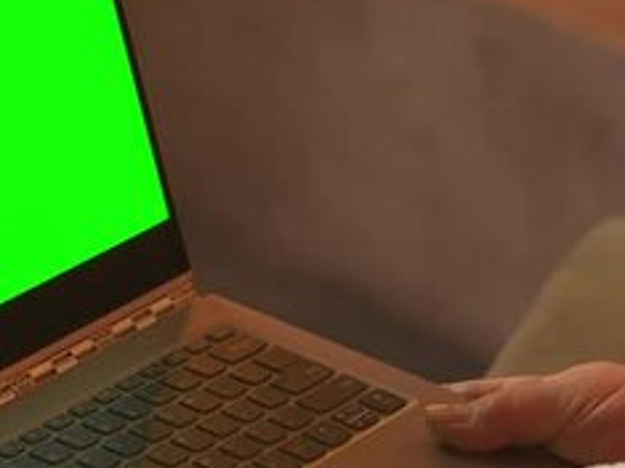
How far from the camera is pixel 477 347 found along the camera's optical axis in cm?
251

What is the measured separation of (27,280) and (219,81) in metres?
1.30

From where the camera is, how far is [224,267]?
8.63 ft

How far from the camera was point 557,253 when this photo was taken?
7.91ft

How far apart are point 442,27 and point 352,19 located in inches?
4.3

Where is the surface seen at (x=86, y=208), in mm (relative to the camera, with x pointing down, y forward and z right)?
(-13, 1388, -116)

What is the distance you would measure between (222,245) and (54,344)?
4.27 feet

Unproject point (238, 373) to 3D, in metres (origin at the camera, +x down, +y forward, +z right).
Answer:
(0.07, 1.38, -0.04)

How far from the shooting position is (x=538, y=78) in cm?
237

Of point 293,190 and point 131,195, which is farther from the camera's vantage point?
point 293,190

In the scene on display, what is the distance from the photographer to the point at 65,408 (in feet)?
4.40

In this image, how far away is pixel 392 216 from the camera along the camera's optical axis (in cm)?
254

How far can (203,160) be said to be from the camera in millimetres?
2704

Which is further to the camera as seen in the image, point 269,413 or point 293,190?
point 293,190

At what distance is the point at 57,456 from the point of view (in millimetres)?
1305

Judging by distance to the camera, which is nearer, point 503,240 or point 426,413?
point 426,413

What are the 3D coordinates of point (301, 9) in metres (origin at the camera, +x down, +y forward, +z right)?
(-0.21, 2.54, -0.01)

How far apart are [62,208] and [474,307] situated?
116 cm

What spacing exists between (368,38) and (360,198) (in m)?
0.16

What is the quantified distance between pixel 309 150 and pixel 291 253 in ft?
0.37

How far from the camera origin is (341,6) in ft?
8.21
